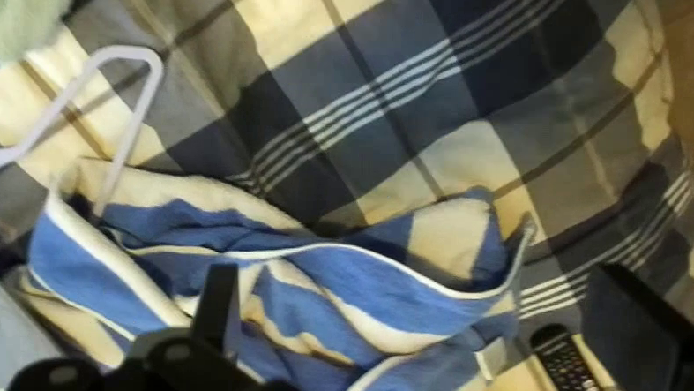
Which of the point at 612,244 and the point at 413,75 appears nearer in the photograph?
the point at 413,75

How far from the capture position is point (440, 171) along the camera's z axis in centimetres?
65.9

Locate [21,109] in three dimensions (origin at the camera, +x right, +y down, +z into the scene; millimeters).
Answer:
(-325, -86, 623)

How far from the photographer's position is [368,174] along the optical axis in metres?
0.663

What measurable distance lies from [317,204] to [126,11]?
0.868 feet

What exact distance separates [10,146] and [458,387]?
519 mm

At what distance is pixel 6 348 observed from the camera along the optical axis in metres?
0.692

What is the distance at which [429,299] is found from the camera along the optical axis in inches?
23.88

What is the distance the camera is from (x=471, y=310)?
60.8 centimetres

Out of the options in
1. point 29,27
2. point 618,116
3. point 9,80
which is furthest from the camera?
point 618,116

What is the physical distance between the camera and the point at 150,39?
1.956 ft

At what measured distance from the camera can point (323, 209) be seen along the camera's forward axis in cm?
67.7

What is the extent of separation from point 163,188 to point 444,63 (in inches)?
11.82

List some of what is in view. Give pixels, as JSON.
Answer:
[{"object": "lilac hanger", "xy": [138, 123]}]

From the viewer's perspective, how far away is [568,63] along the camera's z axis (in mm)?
637

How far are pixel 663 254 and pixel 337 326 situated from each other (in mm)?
351

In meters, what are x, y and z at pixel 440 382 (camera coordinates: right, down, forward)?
(0.091, 0.185, 0.644)

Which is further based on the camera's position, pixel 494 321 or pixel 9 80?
pixel 494 321
